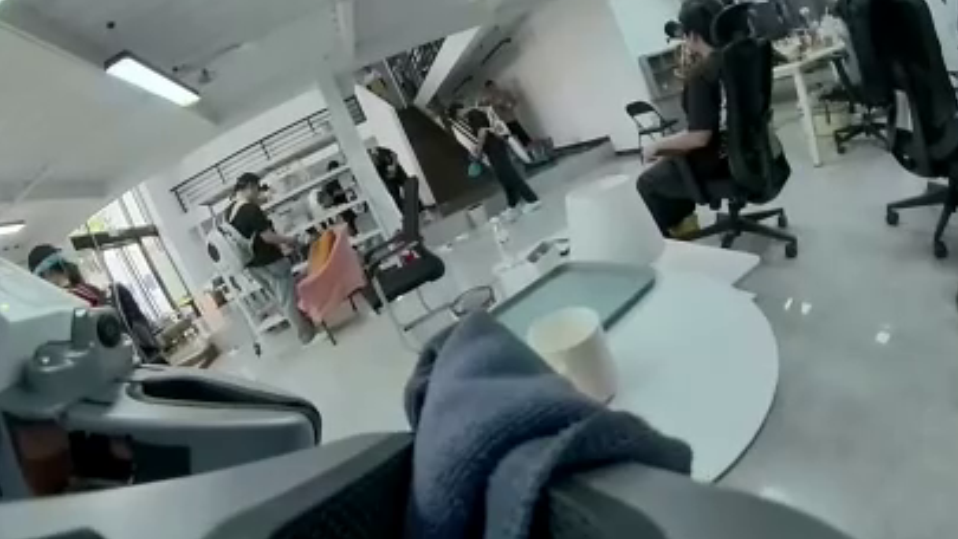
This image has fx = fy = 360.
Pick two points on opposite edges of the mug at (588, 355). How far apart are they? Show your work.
Physical span ≈ 10.6 cm
Edges: (547, 314), (616, 383)
Span in pixels = √((616 − 547)² + (383 − 314)²) = 98 px
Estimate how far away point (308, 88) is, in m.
3.883
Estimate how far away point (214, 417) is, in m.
0.121
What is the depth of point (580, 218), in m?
0.710
